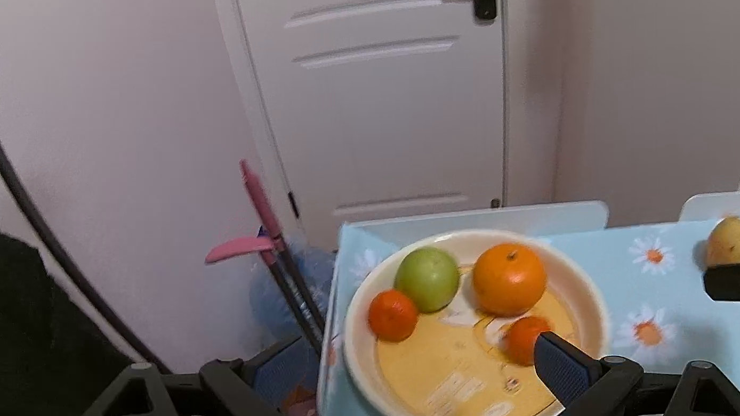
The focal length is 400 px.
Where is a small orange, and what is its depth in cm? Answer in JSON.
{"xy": [392, 316], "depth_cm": 30.5}
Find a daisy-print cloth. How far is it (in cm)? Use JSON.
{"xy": [646, 272], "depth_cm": 35.5}
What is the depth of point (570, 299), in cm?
32.3
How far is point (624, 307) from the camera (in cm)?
32.9
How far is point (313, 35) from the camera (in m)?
1.027
